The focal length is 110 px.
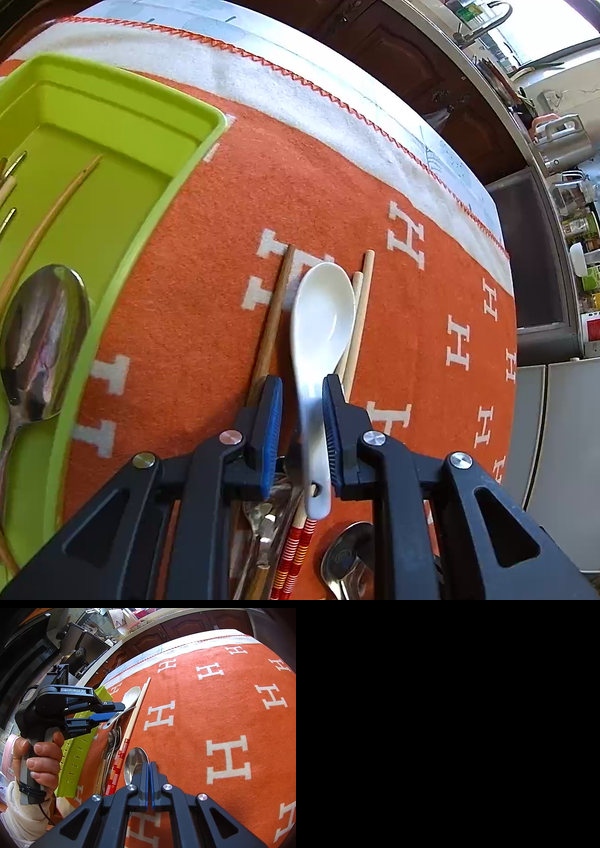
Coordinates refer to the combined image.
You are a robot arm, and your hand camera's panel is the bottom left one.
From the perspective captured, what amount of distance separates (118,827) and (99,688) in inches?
12.49

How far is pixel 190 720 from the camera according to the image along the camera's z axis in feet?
0.427

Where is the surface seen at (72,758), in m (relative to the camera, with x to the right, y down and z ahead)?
(-0.162, 0.049, 0.198)

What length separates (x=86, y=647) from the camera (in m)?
0.646

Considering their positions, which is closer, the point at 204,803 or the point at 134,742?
the point at 204,803

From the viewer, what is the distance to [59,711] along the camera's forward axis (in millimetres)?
123

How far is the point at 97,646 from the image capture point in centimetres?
65.9

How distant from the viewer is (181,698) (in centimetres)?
15.5

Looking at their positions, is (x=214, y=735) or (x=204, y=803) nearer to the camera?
(x=204, y=803)

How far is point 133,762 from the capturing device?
144 millimetres

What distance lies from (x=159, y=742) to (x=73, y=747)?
184 mm

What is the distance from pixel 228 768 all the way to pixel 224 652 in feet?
0.760

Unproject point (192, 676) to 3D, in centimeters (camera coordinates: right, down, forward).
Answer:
(7.5, -10.0, 16.4)

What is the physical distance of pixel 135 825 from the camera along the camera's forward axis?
0.101 metres

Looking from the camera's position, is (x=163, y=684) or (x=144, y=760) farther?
(x=163, y=684)

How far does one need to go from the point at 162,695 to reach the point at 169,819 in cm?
17.8

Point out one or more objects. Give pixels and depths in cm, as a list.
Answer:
- metal spoon (133, 761): 14.4 cm

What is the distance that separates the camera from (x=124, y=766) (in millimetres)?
146
